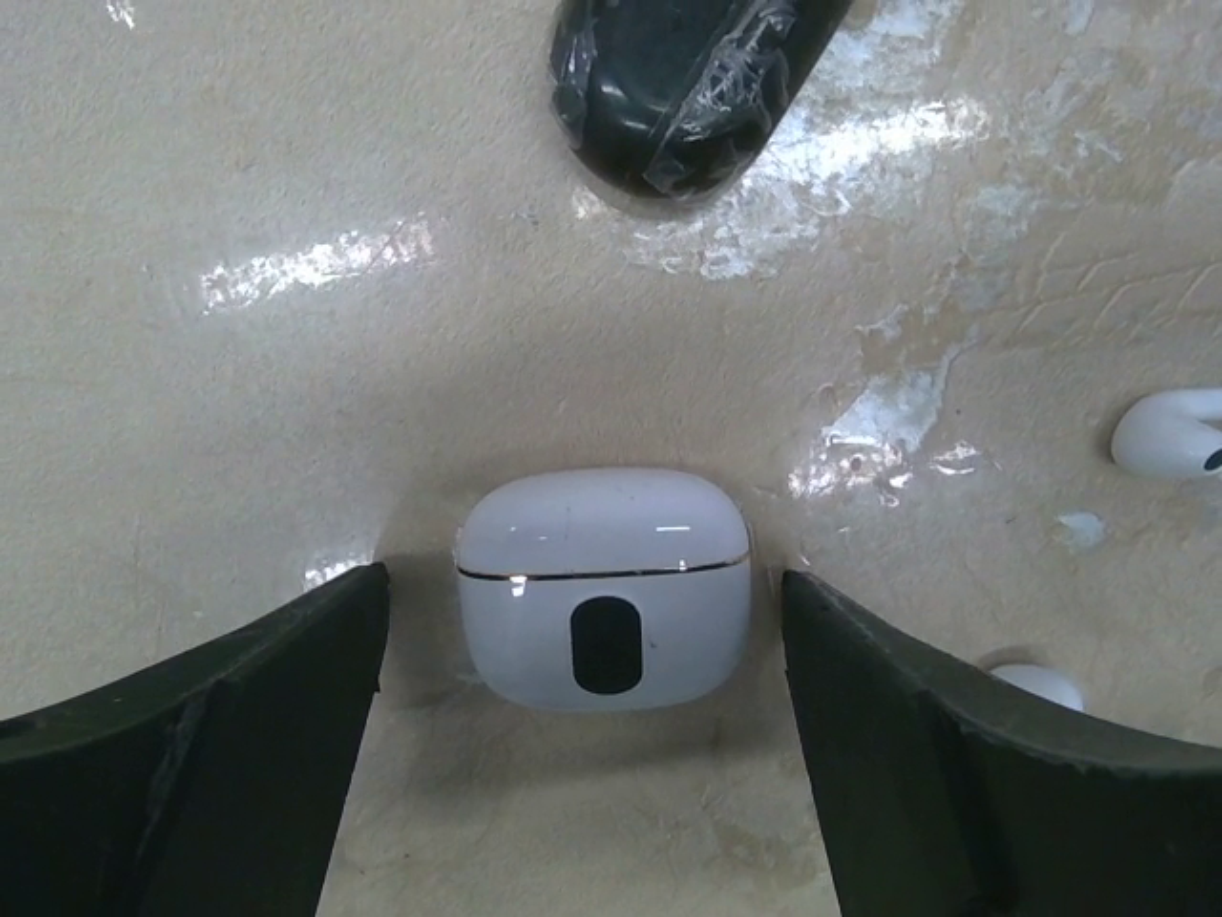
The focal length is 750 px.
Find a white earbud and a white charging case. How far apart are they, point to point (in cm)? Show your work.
White earbud: pixel (1165, 438), depth ≈ 13.7 cm
White charging case: pixel (604, 577), depth ≈ 12.7 cm
Offset across the image ≈ 10.7 cm
Depth offset = 13.7 - 12.7 = 1.0 cm
Distance = √(offset across the image² + depth offset²) = √(10.7² + 1.0²) = 10.7 cm
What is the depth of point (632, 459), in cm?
14.7
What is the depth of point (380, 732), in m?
0.159
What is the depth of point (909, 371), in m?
0.144
